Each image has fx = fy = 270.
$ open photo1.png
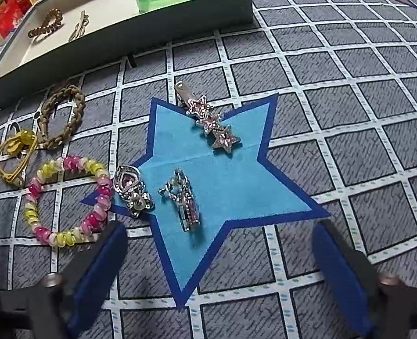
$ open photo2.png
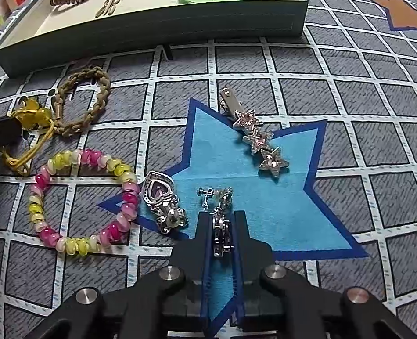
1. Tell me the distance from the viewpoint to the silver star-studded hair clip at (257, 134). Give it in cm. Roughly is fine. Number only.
15
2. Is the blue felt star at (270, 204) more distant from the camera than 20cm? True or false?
false
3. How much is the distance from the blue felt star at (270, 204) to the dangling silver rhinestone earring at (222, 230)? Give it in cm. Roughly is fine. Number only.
3
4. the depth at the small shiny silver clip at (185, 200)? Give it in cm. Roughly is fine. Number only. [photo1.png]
13
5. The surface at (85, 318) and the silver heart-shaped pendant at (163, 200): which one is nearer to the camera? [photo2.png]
surface at (85, 318)
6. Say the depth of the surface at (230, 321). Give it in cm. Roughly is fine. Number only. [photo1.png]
11
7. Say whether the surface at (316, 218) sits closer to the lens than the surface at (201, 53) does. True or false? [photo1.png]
true
